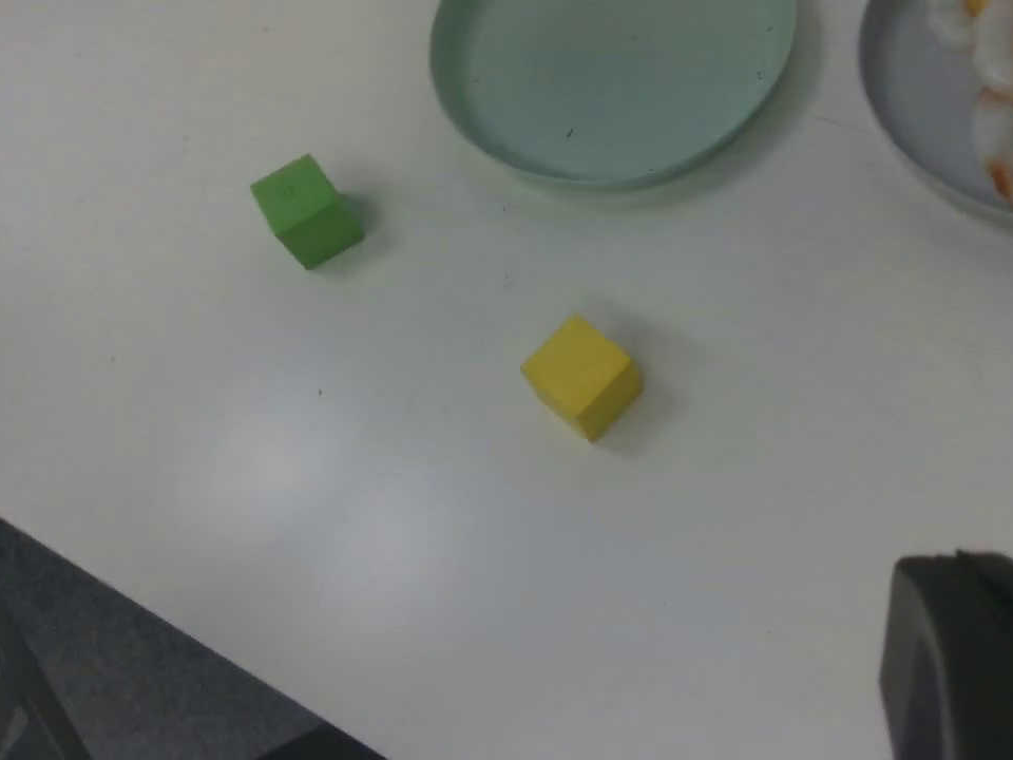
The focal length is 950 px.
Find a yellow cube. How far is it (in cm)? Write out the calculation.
Position in the image: (579, 371)
Endpoints: (546, 342), (620, 411)
Size in pixels = √((620 − 546)² + (411 − 342)²) = 101 px
Physical size ≈ 4.4 cm
Depth = focal length × physical size ÷ size in pixels = 950 × 4.4 ÷ 101 = 41.4 cm
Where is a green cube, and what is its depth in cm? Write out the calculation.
Position in the image: (312, 220)
Endpoints: (280, 168), (332, 255)
Size in pixels = √((332 − 280)² + (255 − 168)²) = 101 px
Physical size ≈ 4.8 cm
Depth = focal length × physical size ÷ size in pixels = 950 × 4.8 ÷ 101 = 45.1 cm
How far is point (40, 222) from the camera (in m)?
0.540
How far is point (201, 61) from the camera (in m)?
0.562
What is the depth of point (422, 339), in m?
0.461
